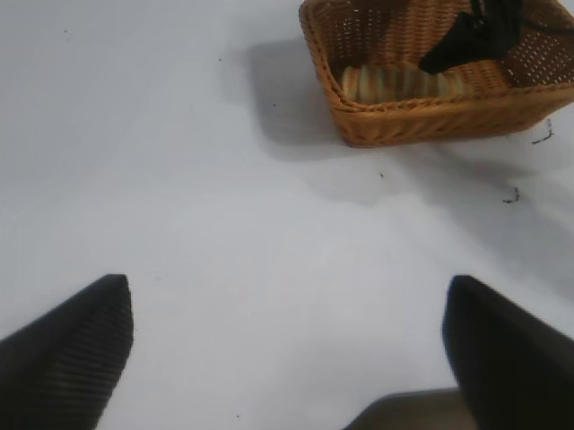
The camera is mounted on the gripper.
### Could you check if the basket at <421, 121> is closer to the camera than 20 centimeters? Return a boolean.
False

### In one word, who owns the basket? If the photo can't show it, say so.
Unknown

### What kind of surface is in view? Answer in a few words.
A plain white surface

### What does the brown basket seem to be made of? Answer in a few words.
Woven wicker

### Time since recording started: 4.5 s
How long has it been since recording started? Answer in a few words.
4.5 seconds

